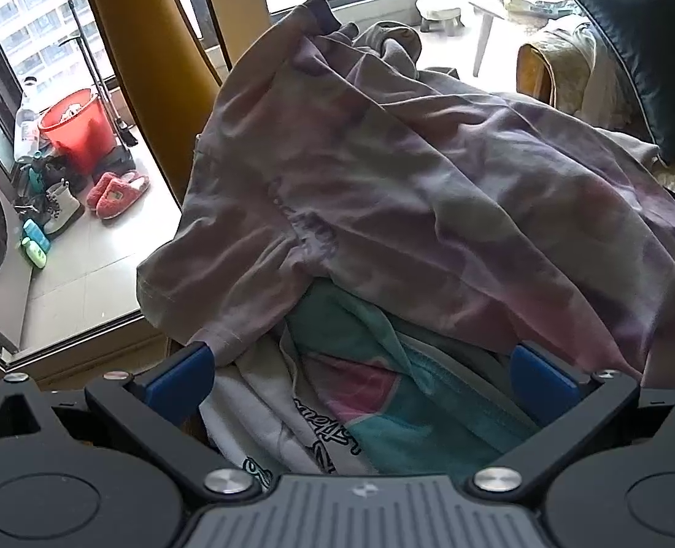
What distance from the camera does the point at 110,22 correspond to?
1.405ft

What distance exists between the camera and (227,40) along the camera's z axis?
63.0 cm

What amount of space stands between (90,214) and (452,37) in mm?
1828

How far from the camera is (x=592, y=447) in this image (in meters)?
0.070

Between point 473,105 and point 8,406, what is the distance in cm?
24.2

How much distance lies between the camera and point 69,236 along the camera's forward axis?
1.747 meters

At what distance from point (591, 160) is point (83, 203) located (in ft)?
7.023

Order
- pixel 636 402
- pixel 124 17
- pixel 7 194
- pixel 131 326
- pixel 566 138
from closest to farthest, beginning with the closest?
pixel 636 402, pixel 566 138, pixel 124 17, pixel 131 326, pixel 7 194

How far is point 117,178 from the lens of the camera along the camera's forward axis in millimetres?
1786

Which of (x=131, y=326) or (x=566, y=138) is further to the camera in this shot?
(x=131, y=326)

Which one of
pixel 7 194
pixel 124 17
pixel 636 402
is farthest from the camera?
pixel 7 194

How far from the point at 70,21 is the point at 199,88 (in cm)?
204.3

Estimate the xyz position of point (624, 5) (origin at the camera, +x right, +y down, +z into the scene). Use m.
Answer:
(0.526, -0.488, 0.614)

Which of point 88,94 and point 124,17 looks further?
point 88,94

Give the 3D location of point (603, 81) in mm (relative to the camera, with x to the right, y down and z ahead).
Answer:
(479, -342, 676)

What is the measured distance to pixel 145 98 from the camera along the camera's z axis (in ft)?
1.714

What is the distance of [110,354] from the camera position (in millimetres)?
1182

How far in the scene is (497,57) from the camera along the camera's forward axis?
5.311 feet

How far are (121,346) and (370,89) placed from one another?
1.157 m

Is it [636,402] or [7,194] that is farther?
[7,194]

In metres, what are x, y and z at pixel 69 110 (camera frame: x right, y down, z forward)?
(-1.361, -0.783, 1.912)

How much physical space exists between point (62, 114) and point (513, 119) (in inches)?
92.99

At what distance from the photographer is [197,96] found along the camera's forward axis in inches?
21.87
